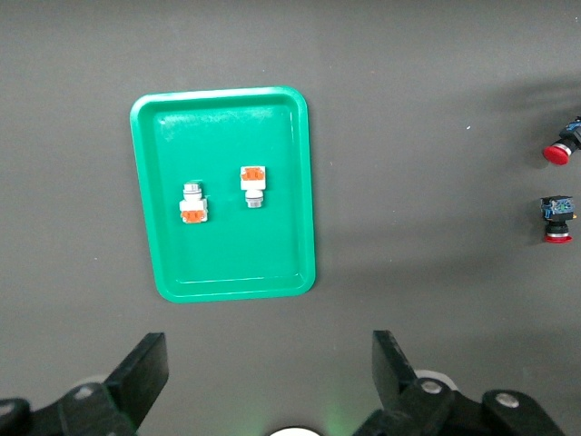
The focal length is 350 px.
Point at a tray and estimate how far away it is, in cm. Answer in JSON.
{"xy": [228, 250], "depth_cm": 59.5}
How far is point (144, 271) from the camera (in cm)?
60.2
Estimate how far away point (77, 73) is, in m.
0.528
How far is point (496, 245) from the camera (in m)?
0.608
